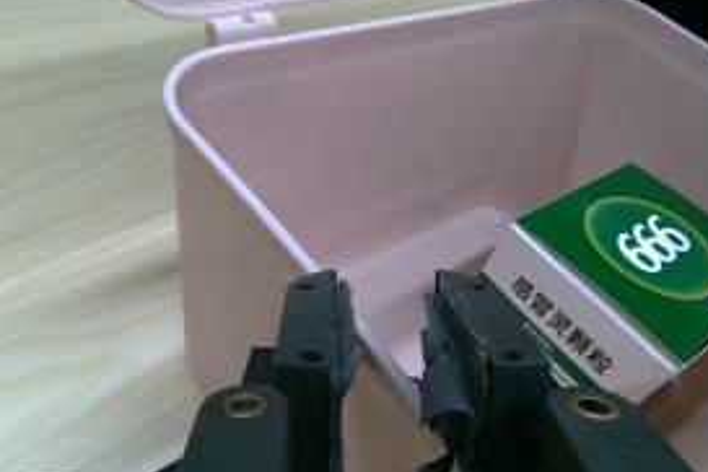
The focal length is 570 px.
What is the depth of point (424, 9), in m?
0.494
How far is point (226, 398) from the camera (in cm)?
7.1
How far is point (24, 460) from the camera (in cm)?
20.1
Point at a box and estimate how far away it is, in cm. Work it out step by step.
Position in the image: (628, 276)
Edges: (564, 196), (694, 358)
Apparent size = sqrt((694 - 564)^2 + (358 - 196)^2) = 208 px
Physical size ≈ 7.7 cm
Distance from the camera = focal length * physical size / apparent size = 570 * 7.7 / 208 = 21.1 cm
